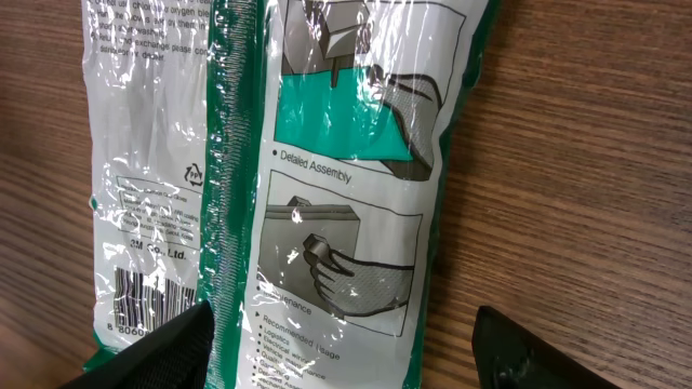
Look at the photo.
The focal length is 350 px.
Would the tool's pointing direction hit within 0.04 meters of the pale green packet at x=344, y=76? Yes or no? -> No.
How far forward, along the gripper's axis, is the pale green packet from the tips of the jaws? (Unit: metres) Use a full sentence. -> Projected onto the approach axis, the distance from the fingertips to the pale green packet comes to 0.020 meters.
